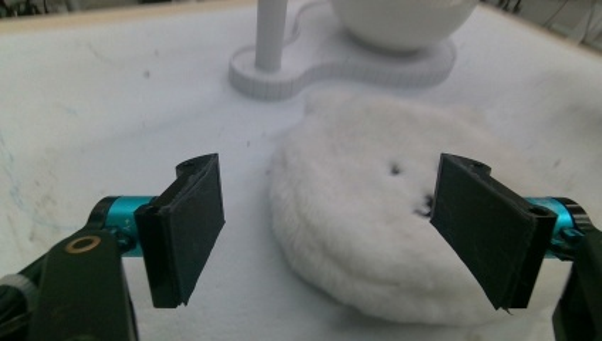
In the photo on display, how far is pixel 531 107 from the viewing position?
29.2cm

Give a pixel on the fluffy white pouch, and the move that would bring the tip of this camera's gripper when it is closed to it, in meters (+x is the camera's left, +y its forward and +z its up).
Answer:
(369, 213), offset (-0.021, 0.025, -0.012)

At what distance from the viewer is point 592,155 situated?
25.1 centimetres

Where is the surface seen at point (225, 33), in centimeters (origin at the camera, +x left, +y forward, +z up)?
(7.3, 29.4, 13.1)

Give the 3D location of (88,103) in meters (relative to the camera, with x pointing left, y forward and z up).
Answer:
(0.138, 0.198, 0.044)

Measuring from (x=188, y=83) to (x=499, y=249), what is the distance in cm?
22.1

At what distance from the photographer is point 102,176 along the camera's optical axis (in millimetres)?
161

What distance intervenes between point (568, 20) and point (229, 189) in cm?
403.3

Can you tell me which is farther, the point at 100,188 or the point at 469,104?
the point at 469,104

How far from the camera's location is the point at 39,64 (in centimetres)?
21.7

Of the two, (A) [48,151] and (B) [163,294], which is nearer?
(B) [163,294]

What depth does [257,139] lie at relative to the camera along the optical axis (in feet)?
0.65

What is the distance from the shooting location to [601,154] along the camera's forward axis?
0.834ft

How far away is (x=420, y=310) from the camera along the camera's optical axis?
12.2 centimetres

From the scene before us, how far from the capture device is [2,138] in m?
0.17

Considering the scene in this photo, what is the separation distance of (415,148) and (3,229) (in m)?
0.20

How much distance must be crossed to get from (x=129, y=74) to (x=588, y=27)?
3047mm

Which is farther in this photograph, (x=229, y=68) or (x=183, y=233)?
(x=229, y=68)
